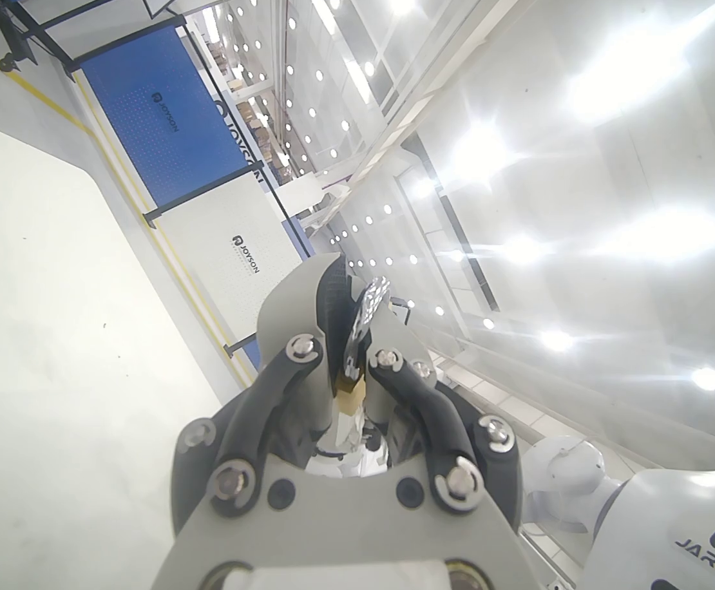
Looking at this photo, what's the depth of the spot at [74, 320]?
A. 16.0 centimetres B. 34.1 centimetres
B
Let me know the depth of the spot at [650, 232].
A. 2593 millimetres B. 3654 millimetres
B
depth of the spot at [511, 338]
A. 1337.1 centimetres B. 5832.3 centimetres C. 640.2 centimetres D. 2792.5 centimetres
C
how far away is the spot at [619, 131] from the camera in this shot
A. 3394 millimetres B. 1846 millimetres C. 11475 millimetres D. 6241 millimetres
A
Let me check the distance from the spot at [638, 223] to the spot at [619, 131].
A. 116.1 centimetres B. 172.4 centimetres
A
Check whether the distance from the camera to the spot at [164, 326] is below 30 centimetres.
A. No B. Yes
A
